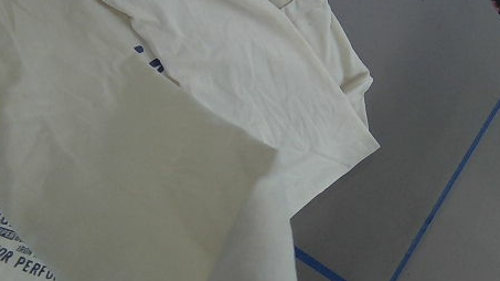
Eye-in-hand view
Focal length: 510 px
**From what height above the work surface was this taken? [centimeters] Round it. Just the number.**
43

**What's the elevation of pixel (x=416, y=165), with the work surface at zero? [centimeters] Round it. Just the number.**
0

